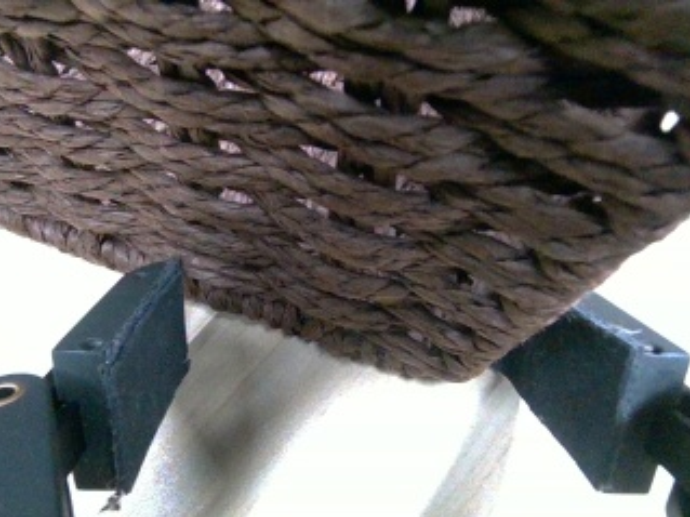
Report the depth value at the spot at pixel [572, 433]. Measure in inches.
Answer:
3.0 in
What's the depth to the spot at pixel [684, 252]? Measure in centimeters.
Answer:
12.8 cm
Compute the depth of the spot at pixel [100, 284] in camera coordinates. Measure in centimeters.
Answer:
11.0 cm
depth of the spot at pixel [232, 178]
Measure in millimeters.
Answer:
72 mm
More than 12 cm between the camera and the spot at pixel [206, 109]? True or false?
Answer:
false
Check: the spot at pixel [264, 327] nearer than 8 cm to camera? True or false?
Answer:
false
